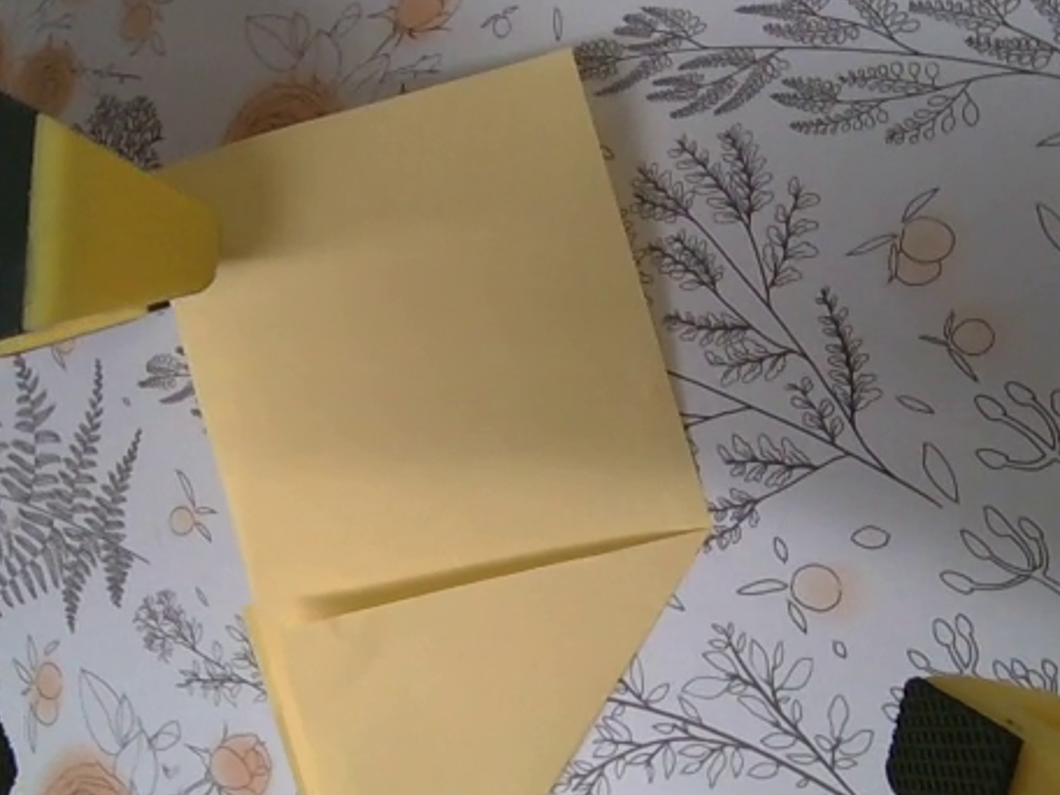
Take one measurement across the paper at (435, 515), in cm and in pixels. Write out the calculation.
Real size ≈ 10.3 cm
Edges: (248, 568), (684, 445)
Apparent size = sqrt((684 - 248)^2 + (568 - 445)^2) = 453 px
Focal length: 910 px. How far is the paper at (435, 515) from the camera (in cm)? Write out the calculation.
Distance from the camera = focal length * real size / apparent size = 910 * 10.3 / 453 = 20.7 cm
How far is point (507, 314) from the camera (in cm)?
19.9
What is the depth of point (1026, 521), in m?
0.159
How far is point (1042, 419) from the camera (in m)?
0.160
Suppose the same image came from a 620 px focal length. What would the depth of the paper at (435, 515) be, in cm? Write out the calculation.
Distance from the camera = focal length * real size / apparent size = 620 * 10.3 / 453 = 14.1 cm
